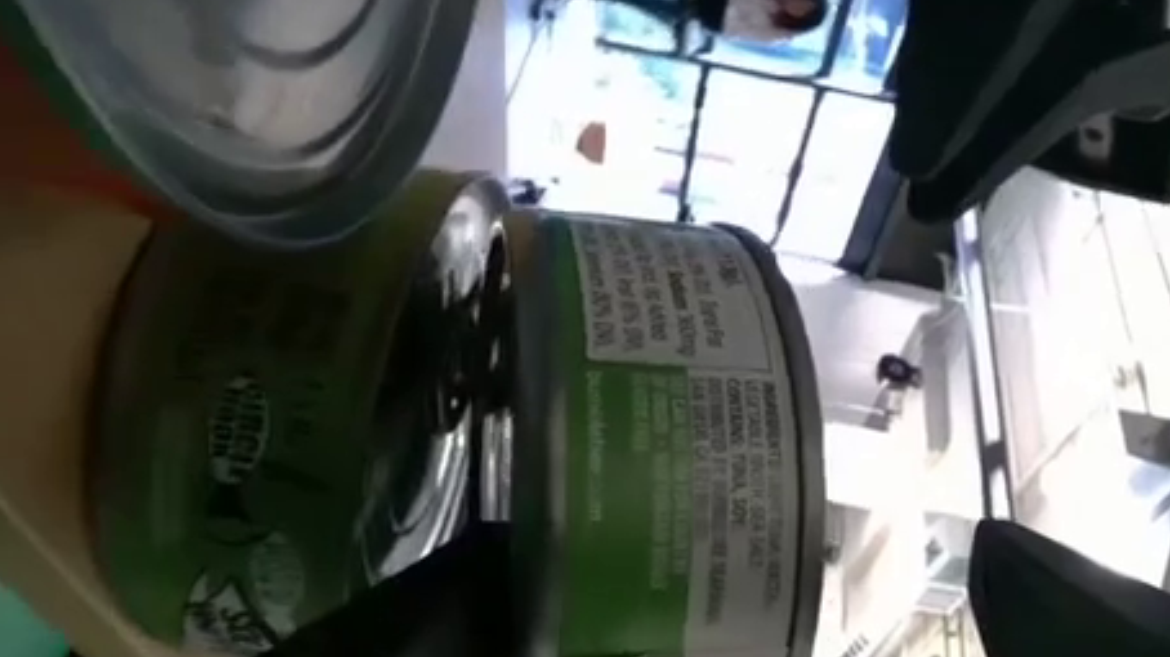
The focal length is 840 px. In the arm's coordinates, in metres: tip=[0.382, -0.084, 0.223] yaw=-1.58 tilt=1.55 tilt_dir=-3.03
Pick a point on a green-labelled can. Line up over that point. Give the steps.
Green-labelled can: at (668, 470)
Going straight down, the gripper lands at: (388, 499)
Error right in the image ≈ 0.013 m
Error up in the image ≈ 0.010 m
Image right, in the arm's axes = (cos(yaw), sin(yaw)) = (cos(-1.58), sin(-1.58)) = (-0.009, -1.000)
Image up, in the arm's axes = (-sin(yaw), cos(yaw)) = (1.000, -0.009)
Move = error right · image right + error up · image up = 0.013 · (-0.009, -1.000) + 0.010 · (1.000, -0.009) = (0.010, -0.013) m
Goal = tip + move = (0.382, -0.084) + (0.010, -0.013) = (0.392, -0.097) m
Distance to move = √(0.010² + (-0.013)²) = 0.016 m
Lined up to begin with (within 0.02 m)? 0.016 < 0.02, so yes
